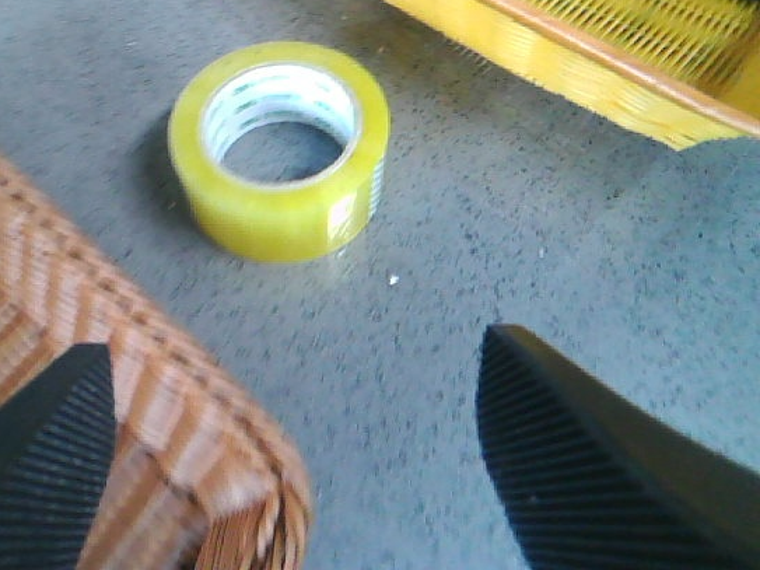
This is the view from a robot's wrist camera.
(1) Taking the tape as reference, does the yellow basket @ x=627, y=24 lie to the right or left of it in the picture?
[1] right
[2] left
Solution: 1
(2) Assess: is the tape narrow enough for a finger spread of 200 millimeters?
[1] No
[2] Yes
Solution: 2
